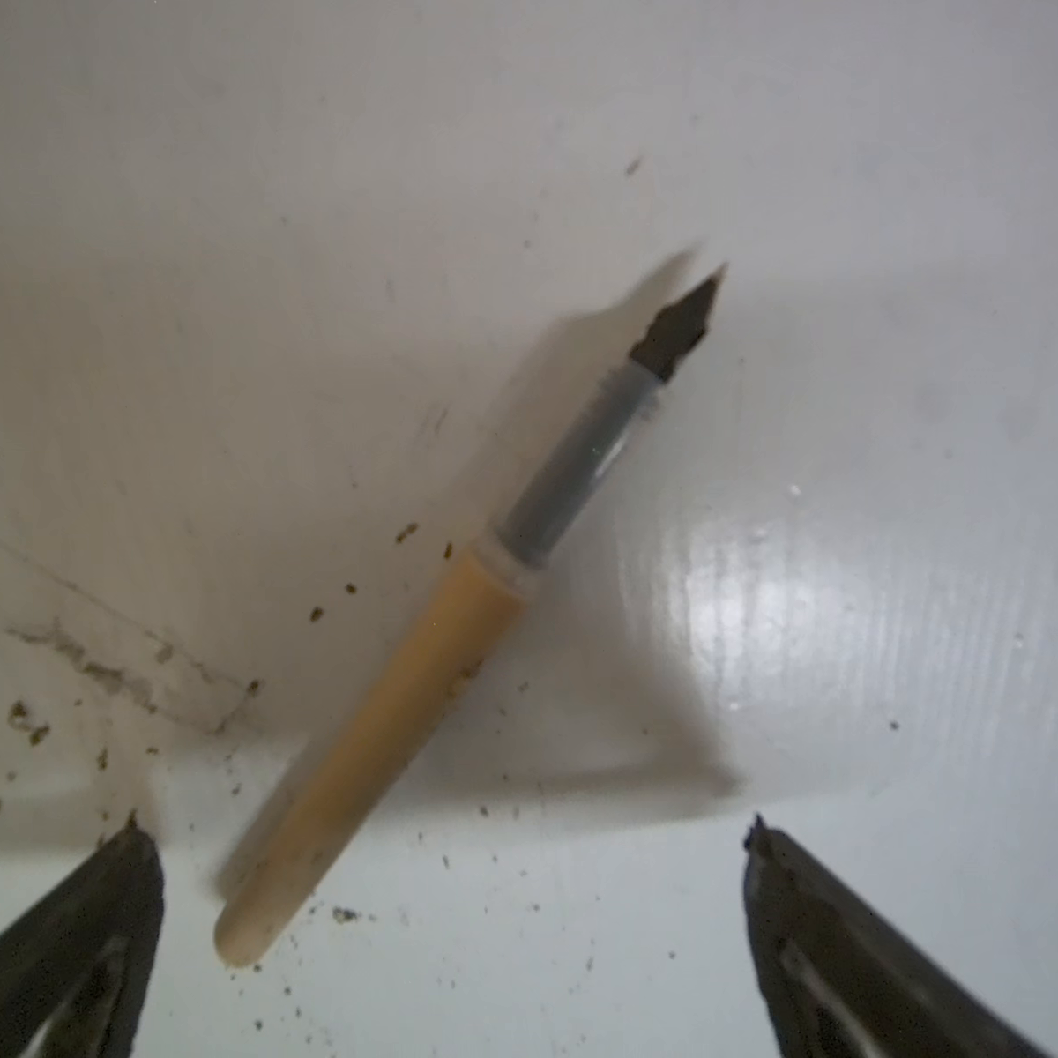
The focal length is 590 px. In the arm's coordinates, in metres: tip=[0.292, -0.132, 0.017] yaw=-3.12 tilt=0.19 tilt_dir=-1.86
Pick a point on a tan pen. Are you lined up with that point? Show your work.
Tan pen: at (405, 716)
Where the gripper would land: (446, 822)
Offset right in the image ~ -0.006 m
Offset up in the image ~ 0.026 m
Image right, in the arm's axes = (cos(yaw), sin(yaw)) = (cos(-3.12), sin(-3.12)) = (-1.000, -0.022)
Image up, in the arm's axes = (-sin(yaw), cos(yaw)) = (0.022, -1.000)
Move = offset right * image right + offset up * image up = -0.006 * (-1.000, -0.022) + 0.026 * (0.022, -1.000) = (0.007, -0.026) m
Target = tip + move = (0.292, -0.132) + (0.007, -0.026) = (0.299, -0.158) m
Distance to move = sqrt(0.007**2 + (-0.026)**2) = 0.027 m
Lined up (within 0.02 m)? 0.027 >= 0.02, so no
